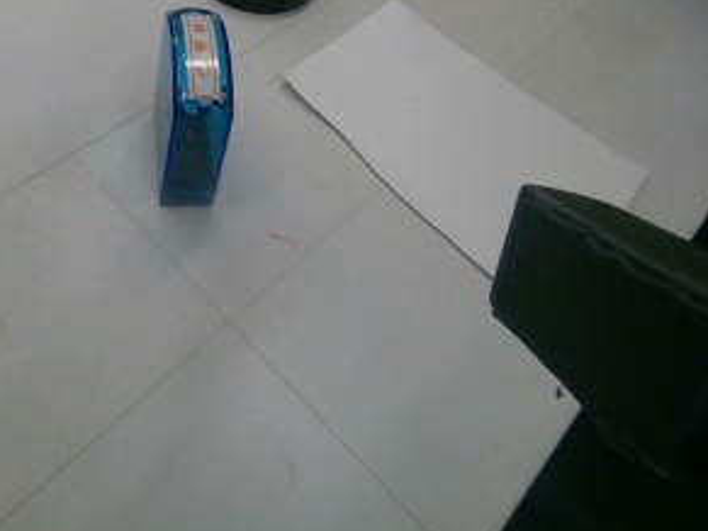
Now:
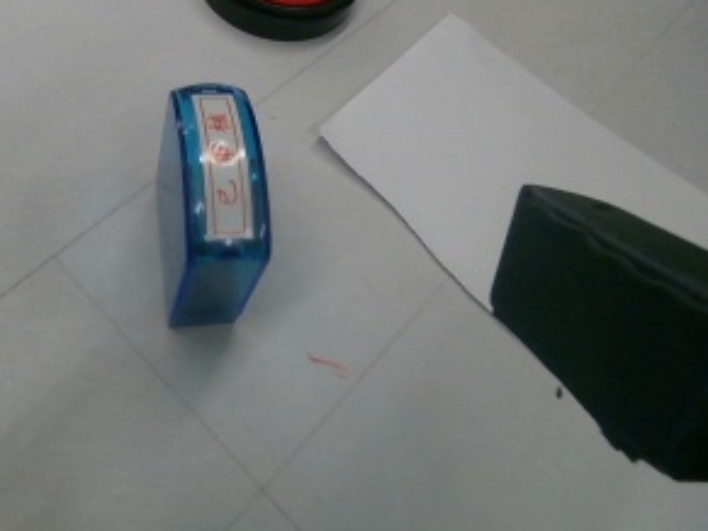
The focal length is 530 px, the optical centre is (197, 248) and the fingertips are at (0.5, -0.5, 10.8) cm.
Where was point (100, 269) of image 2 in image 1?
[109, 164]
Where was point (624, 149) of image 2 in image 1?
[531, 103]
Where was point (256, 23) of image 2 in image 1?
out of view
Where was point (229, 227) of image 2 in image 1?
[204, 93]
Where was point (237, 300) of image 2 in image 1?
[212, 174]
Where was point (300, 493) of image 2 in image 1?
[259, 325]
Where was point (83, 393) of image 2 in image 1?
[92, 247]
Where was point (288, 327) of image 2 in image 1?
[254, 212]
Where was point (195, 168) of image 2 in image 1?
[182, 68]
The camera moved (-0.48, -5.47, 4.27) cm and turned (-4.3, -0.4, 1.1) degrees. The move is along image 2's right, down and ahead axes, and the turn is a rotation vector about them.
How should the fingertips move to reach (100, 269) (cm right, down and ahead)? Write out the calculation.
Same point in image 1: (109, 164)
Lens distortion: small
Without the rotation = (109, 164) rotated by (4.3, 0.4, -1.1) degrees = (110, 124)
Disparity in y = 124 - 269 = -145 px
Pixels from centre = 124 - 248 = -124 px
Depth = (focal length * move down - pixels from centre * move ahead) / disparity = (530 * (-5.47) - (-124) * 4.27) / (-145) = (-2899.1 - (-529.48)) / (-145) = -2369.62 / (-145) = 16.3 cm
Right of the camera = (x - centre x) * depth / focal length = (100 - 197) * 16.3 / 530 = -3.0 cm
Down from the camera = (y - centre y) * depth / focal length = (269 - 248) * 16.3 / 530 = 0.6 cm
From the fingertips = (right, down, depth) - fingertips = (-3.0, 0.6, 16.3) - (0.5, -0.5, 10.8) = (-3.5, 1.1, 5.5) cm
Between the fingers? no
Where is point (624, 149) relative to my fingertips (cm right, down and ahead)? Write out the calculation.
Same point in image 1: (531, 103)
Lens distortion: small
Without the rotation = (531, 103) rotated by (4.3, 0.4, -1.1) degrees = (541, 52)
Disparity in y = 52 - 149 = -97 px
Pixels from centre = 52 - 248 = -196 px
Depth = (focal length * move down - pixels from centre * move ahead) / disparity = (530 * (-5.47) - (-196) * 4.27) / (-97) = (-2899.1 - (-836.92)) / (-97) = -2062.18 / (-97) = 21.3 cm
Right of the camera: about 17.4 cm
Down from the camera: about -4.0 cm
From the fingertips = (right, down, depth) - fingertips = (17.4, -4.0, 21.3) - (0.5, -0.5, 10.8) = (16.9, -3.5, 10.5) cm
Between the fingers? no
